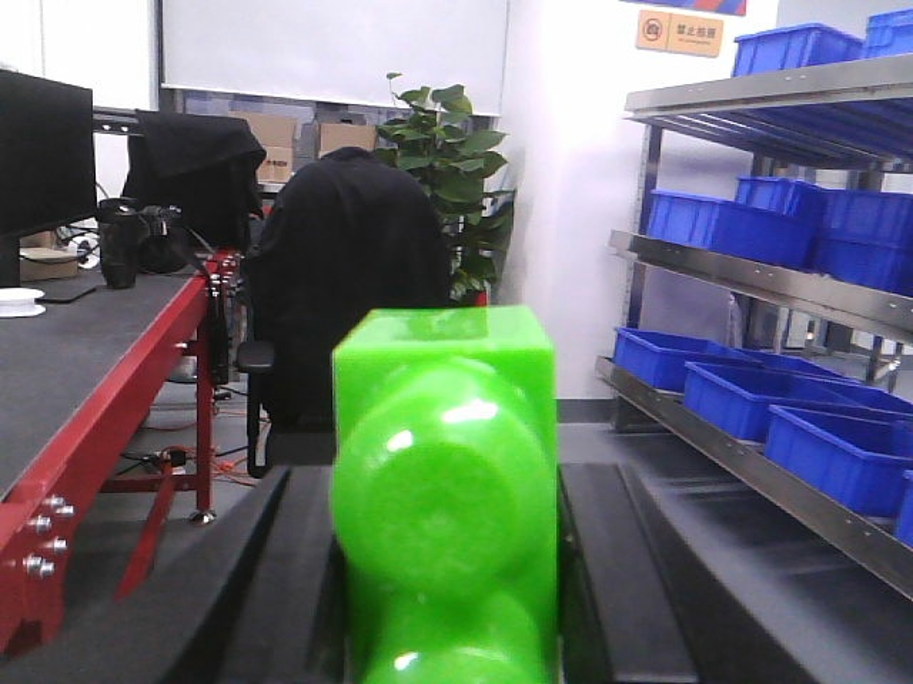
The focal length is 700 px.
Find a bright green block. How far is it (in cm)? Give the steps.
Pixel: (445, 472)
Endpoints: (331, 495), (558, 495)
Apparent size = 558 - 331 = 227 px
Real size ≈ 2.9 cm
Depth = focal length · real size / apparent size = 700 · 2.9 / 227 = 8.9 cm
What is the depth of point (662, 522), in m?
0.090
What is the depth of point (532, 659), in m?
0.087
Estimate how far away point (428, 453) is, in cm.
8.2
